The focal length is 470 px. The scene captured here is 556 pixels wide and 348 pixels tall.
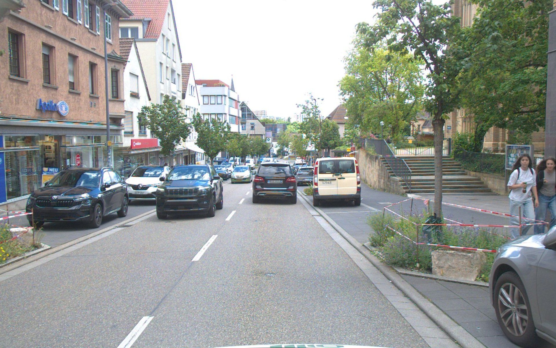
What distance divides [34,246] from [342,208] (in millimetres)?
10586

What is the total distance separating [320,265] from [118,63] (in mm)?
23112

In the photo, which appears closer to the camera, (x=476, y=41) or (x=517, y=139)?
(x=476, y=41)

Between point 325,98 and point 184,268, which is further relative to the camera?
point 325,98

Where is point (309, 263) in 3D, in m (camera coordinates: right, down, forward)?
(0.45, 1.44, 7.65)

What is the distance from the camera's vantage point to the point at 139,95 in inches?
1463

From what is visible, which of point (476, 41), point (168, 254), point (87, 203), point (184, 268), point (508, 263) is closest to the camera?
point (508, 263)

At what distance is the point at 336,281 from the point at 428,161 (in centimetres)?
2185

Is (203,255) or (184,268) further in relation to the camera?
(203,255)

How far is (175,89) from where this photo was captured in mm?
51107

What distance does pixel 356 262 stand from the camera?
7.82 metres

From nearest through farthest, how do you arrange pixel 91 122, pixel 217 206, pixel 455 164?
1. pixel 217 206
2. pixel 91 122
3. pixel 455 164

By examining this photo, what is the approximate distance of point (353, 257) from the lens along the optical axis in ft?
27.3

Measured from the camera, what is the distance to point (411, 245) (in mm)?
7284

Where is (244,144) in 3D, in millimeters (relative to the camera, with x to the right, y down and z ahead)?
(-5693, -3794, 70271)

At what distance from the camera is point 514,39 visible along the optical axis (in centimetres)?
730

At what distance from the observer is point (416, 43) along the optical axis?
25.2 ft

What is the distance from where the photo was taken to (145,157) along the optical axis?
131ft

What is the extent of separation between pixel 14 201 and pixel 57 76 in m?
6.03

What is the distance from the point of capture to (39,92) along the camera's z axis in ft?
60.2

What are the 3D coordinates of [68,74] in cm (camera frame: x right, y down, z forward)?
(-965, -413, 2105)

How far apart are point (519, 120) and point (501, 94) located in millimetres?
2474

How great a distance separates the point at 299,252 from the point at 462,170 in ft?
64.3
